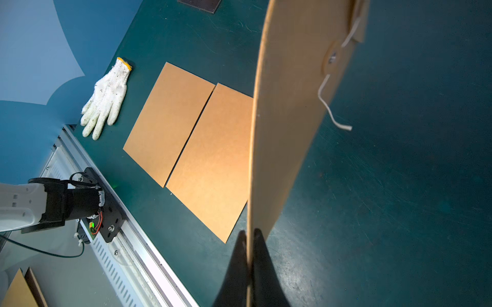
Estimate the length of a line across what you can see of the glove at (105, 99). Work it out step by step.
True size ~ 23.2 cm
Opposite edges: (87, 135), (126, 62)
Apparent size = sqrt((126 - 87)**2 + (135 - 62)**2) = 83 px
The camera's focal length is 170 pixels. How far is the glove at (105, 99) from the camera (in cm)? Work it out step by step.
Distance = focal length * true size / apparent size = 170 * 23.2 / 83 = 47.5 cm
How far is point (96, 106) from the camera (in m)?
0.511
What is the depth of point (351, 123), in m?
0.265
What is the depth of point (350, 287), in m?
0.228
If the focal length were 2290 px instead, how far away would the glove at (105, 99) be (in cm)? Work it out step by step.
Distance = focal length * true size / apparent size = 2290 * 23.2 / 83 = 640.1 cm
